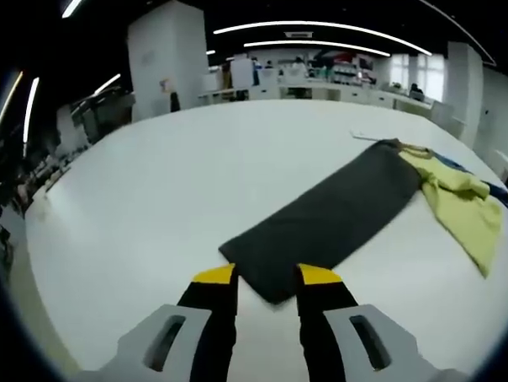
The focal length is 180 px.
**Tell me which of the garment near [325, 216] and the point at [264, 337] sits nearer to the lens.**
the point at [264, 337]

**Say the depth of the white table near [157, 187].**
29.8 cm

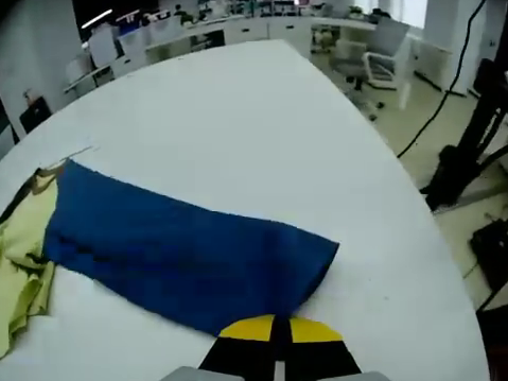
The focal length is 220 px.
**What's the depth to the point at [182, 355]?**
11.2 cm

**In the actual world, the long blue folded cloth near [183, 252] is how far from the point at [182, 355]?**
7.4 cm

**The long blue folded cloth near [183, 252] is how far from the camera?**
15.7 cm

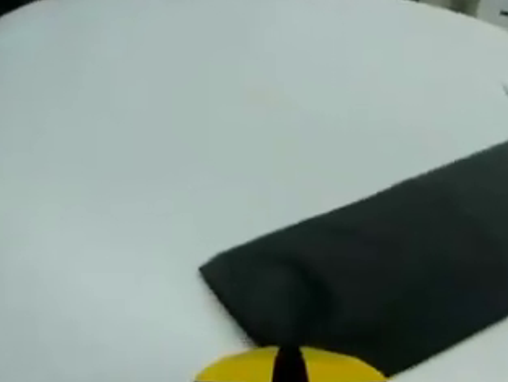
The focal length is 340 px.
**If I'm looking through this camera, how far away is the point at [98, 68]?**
37.2 cm

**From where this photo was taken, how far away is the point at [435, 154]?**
22.9 cm

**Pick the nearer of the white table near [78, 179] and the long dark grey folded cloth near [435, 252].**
the long dark grey folded cloth

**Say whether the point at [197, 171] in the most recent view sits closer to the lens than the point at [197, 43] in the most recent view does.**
yep

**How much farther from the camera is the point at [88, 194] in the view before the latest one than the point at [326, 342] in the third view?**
10.0 cm

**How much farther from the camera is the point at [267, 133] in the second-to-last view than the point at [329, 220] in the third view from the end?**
7.5 cm

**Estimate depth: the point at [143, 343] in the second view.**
11.8 cm

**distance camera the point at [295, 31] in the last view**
45.2 cm

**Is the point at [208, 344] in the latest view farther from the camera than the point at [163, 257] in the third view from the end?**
nope

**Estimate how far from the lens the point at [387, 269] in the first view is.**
12.6 cm

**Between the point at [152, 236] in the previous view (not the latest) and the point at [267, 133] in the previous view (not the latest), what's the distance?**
17.1 cm

